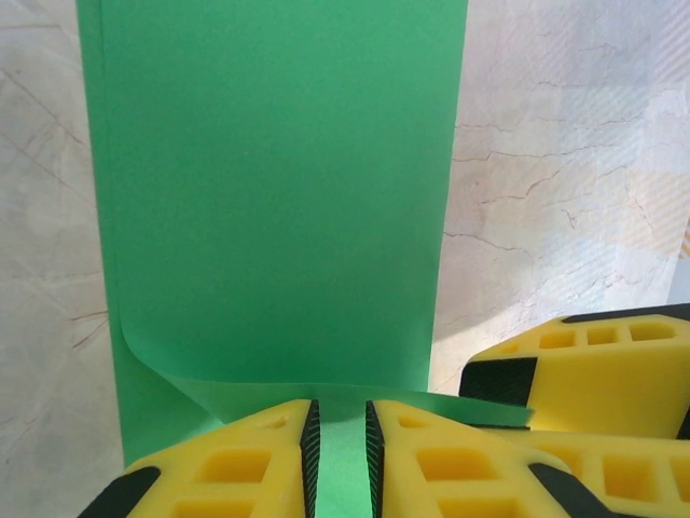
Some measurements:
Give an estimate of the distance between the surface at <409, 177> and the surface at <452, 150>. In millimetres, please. Approximately 21 millimetres
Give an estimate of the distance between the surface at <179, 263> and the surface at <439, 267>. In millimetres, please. Approximately 87 millimetres
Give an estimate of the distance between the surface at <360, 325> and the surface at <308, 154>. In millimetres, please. Approximately 51 millimetres
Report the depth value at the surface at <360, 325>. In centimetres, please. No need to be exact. Approximately 12 centimetres
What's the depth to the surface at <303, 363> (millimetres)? Approximately 110 millimetres
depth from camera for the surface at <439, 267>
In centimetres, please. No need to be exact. Approximately 14 centimetres
